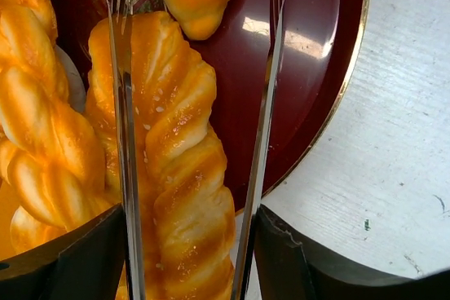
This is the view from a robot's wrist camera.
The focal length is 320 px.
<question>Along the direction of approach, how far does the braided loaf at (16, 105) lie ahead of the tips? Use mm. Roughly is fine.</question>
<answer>Estimated 47 millimeters.</answer>
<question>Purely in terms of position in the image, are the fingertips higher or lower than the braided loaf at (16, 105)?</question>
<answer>In the image, the fingertips appear lower than the braided loaf at (16, 105).</answer>
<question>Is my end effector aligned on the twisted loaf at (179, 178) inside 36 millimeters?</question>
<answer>Yes</answer>
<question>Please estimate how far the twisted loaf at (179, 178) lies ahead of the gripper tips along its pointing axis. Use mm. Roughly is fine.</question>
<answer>The twisted loaf at (179, 178) is 31 millimeters ahead.</answer>
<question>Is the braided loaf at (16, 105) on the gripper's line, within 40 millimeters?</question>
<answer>No</answer>
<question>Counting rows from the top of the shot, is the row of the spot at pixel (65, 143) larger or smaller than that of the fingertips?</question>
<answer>The row number is smaller for the spot at pixel (65, 143).</answer>
